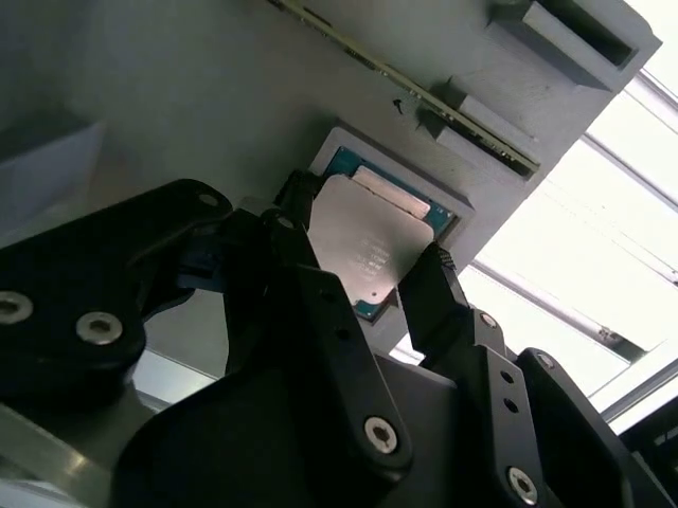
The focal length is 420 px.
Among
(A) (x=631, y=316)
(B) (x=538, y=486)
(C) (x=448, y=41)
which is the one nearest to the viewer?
(B) (x=538, y=486)

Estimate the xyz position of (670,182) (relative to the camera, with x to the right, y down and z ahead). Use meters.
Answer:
(0.126, -0.026, 0.157)

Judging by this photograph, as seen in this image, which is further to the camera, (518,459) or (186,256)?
(186,256)

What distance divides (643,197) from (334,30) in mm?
132

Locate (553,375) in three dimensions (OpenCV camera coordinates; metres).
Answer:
(0.056, 0.032, 0.108)

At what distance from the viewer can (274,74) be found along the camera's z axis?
0.440ft

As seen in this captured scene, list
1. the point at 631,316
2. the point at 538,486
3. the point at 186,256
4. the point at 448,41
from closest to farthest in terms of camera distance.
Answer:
1. the point at 538,486
2. the point at 186,256
3. the point at 448,41
4. the point at 631,316

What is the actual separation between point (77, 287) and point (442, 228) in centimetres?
11.3

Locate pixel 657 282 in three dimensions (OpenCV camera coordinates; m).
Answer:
(0.138, 0.013, 0.178)

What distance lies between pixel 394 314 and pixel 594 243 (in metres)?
0.087

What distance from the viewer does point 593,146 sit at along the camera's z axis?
0.494ft

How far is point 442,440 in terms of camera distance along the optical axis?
7.7 centimetres

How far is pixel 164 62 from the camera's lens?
13.3 cm

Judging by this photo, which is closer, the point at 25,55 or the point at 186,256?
the point at 186,256

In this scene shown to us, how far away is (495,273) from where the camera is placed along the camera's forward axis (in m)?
0.176

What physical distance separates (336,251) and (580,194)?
0.316 ft

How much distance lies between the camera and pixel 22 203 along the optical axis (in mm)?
121

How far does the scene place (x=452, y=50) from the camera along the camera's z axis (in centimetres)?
13.0

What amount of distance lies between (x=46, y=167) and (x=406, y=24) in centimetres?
11.7

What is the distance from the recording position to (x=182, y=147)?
14.6 cm

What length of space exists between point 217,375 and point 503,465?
16.0 centimetres

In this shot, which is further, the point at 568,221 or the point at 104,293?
the point at 568,221

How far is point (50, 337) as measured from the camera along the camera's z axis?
0.191 ft
